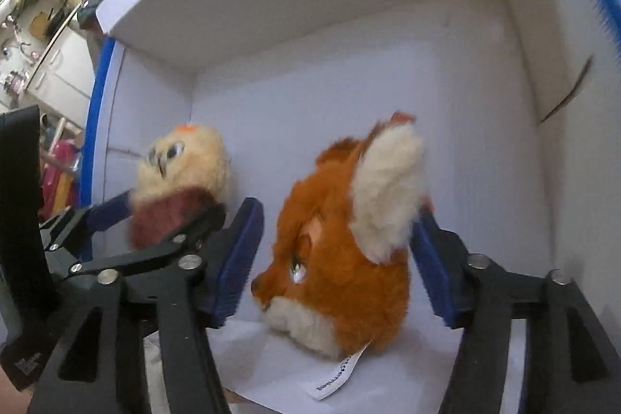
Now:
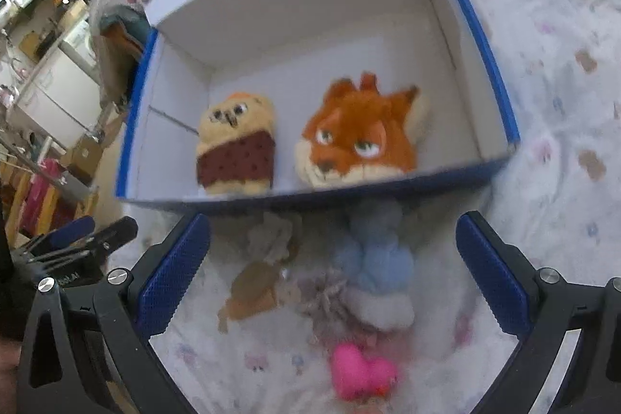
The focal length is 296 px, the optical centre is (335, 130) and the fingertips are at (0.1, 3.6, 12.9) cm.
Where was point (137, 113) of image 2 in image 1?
[93, 144]
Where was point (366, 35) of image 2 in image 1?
[403, 35]
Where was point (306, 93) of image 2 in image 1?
[311, 125]
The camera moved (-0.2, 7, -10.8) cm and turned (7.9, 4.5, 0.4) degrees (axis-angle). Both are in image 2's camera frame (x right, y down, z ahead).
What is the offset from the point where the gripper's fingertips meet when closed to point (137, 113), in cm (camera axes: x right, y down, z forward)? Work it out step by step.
Match in image 1: (93, 144)
Lens distortion: too large to triangulate
Depth ≈ 27.2 cm
Right of the camera ≈ -21.8 cm
Down from the camera ≈ -1.9 cm
Offset = (right, down, depth) − fingertips = (-21.8, -1.9, 27.2) − (0.1, 3.6, 12.9) = (-21.9, -5.5, 14.3) cm
Would the fingertips close on that exact spot? no
